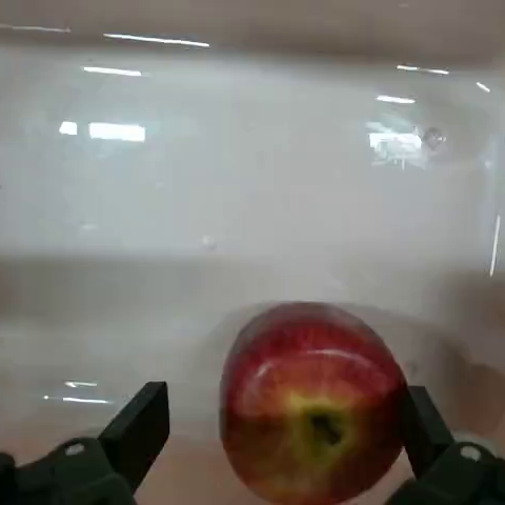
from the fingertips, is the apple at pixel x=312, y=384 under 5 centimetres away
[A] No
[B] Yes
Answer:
[B] Yes
